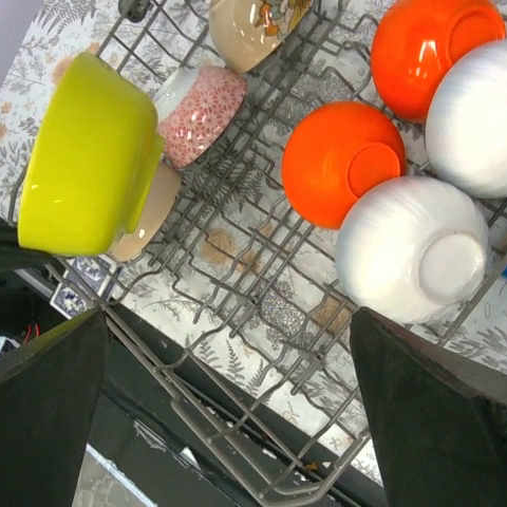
[INFO] the orange bowl seen at <345, 153> lateral offset: Right 0.090 m
[INFO] the white bowl seen at <411, 248> offset left or right: Right 0.125 m
[INFO] L/R of the beige bowl seen at <152, 221> w.r.t. gripper: Left
